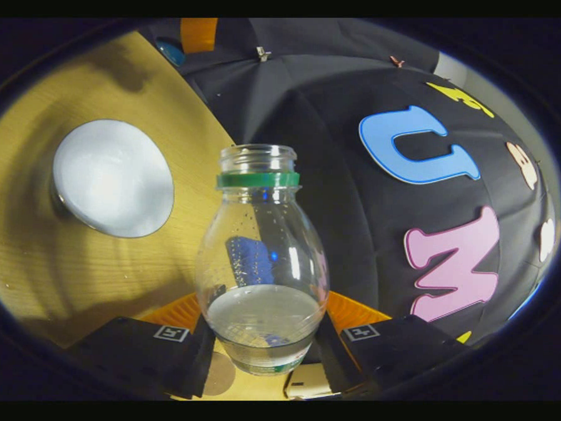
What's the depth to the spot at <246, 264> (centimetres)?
8.0 centimetres

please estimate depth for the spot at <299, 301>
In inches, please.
3.3 inches

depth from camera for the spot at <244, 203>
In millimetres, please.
85 millimetres

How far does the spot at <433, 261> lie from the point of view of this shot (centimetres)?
41.5 centimetres

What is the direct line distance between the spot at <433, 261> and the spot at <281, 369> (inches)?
20.3 inches

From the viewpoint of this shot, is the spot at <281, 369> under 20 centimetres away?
Yes

